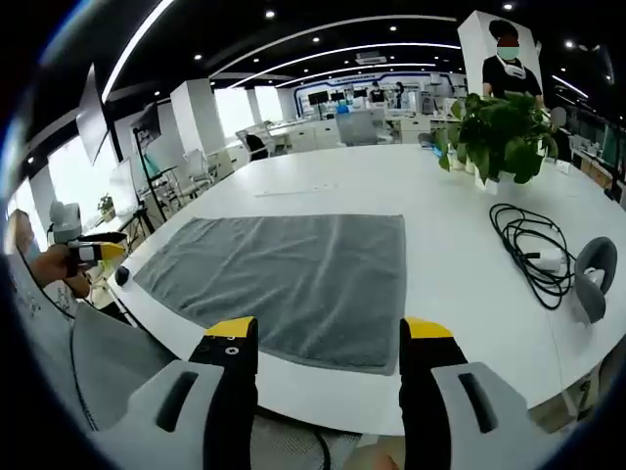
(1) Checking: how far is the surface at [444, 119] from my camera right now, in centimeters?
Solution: Around 213.9cm
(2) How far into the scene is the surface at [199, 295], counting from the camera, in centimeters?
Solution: Around 33.9cm
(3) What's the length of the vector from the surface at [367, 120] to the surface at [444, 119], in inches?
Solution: Around 42.7in
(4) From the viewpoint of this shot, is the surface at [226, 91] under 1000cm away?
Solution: Yes
